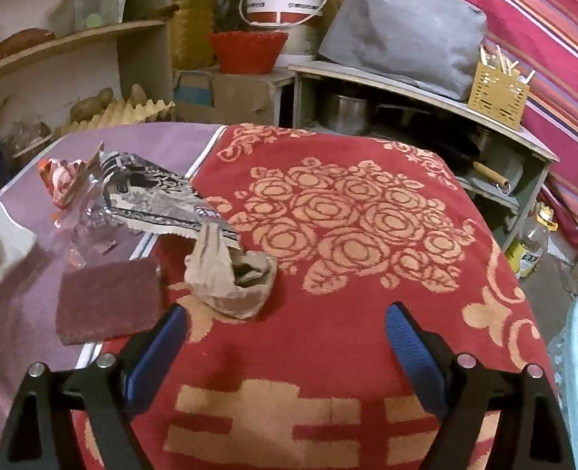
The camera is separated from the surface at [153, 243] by 0.205 metres.
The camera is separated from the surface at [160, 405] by 0.115 metres.
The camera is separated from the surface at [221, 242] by 0.149 metres.
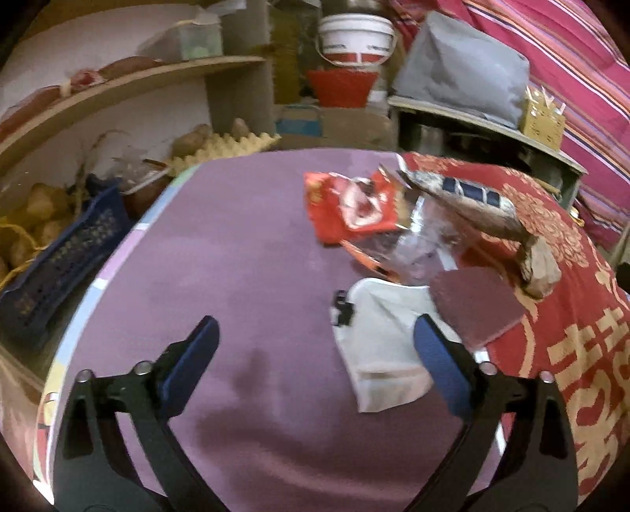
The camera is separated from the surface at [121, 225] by 0.331 metres.
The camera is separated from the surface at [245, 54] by 0.512 metres.
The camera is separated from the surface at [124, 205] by 0.326 metres.
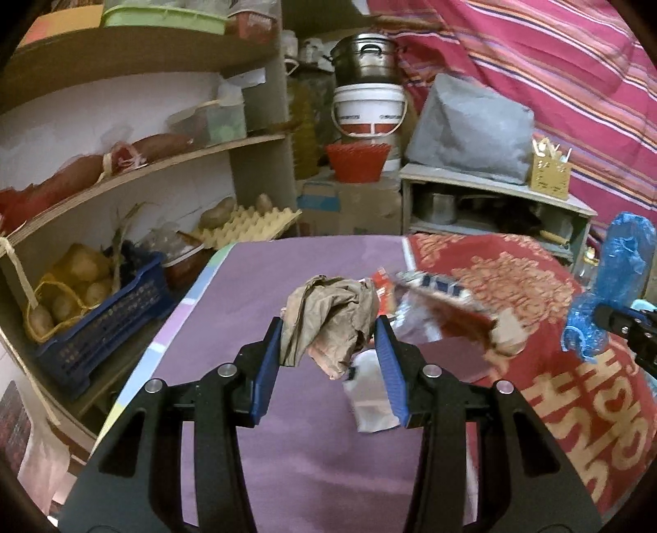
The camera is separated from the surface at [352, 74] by 0.783 metres.
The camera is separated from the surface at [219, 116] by 0.526 metres.
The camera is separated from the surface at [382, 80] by 0.775 metres.
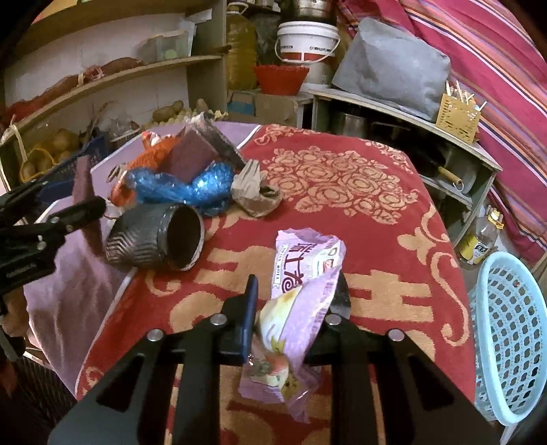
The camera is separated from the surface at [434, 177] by 0.600 metres.
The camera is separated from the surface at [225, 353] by 0.063 metres.
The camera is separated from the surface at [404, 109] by 0.568 metres.
